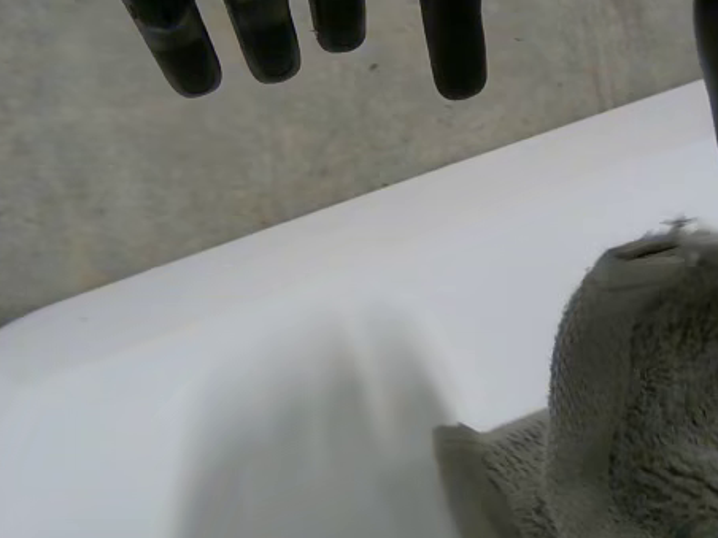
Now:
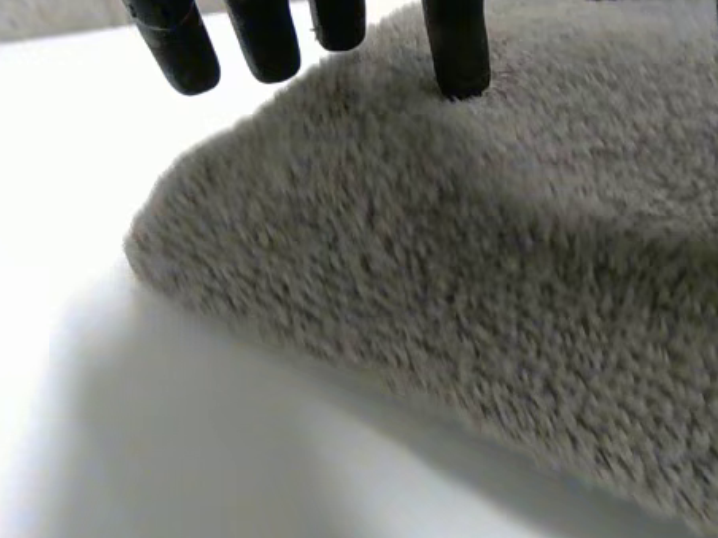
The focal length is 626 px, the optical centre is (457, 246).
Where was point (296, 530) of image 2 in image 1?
out of view
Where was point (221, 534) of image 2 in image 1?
out of view
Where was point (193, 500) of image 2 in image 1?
out of view
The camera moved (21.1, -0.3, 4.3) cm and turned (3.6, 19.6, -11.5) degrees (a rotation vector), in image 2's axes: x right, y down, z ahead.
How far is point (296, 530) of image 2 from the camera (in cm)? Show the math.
Same point in image 1: out of view, so can't triangulate
Depth ≈ 16.4 cm
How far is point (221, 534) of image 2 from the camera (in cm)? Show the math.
Same point in image 1: out of view, so can't triangulate
Depth ≈ 16.3 cm
